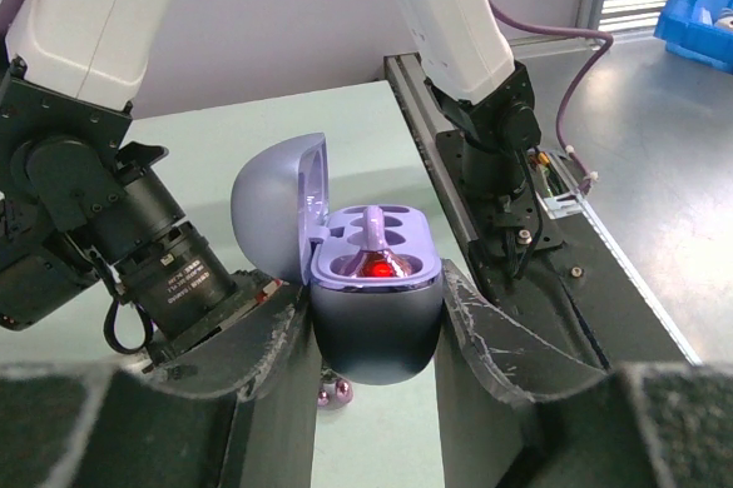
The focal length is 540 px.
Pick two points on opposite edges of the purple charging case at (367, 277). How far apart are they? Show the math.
Physical size ≈ 5.5 cm
Edges: (268, 149), (429, 358)
Size in the image = √((429 − 268)² + (358 − 149)²) = 264 px
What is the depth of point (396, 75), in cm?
74.3
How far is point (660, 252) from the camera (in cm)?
48.1
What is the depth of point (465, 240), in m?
0.509
